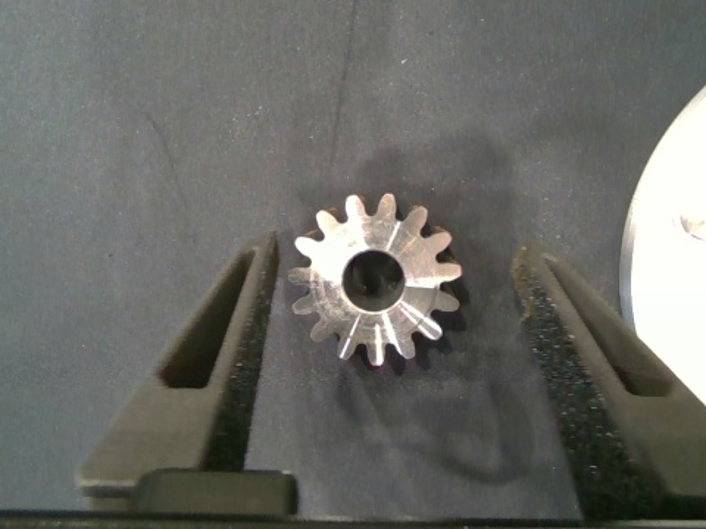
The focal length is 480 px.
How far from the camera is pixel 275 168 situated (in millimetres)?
138

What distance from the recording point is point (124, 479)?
0.063 meters

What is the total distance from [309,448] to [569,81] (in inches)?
5.21

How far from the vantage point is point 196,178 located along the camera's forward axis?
140mm

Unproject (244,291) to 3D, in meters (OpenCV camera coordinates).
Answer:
(-0.022, 0.006, 0.099)

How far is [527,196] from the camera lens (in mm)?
134

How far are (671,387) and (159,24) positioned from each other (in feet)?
0.495

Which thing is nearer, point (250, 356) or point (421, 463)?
point (250, 356)

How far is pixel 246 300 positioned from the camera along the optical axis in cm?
9.6

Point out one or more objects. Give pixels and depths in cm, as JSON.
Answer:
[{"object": "loose planetary gear", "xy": [375, 279], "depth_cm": 13.1}]

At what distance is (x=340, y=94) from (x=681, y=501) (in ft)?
0.383

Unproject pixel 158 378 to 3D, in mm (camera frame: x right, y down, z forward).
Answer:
(-32, 19, 78)

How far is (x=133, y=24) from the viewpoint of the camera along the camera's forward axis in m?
0.135

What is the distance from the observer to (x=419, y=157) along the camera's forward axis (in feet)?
0.442

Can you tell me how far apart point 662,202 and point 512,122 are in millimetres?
45

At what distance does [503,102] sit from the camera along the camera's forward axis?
131mm

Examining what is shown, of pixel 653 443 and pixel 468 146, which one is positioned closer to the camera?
pixel 653 443

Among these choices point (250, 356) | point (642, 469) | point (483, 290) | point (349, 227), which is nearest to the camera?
point (642, 469)
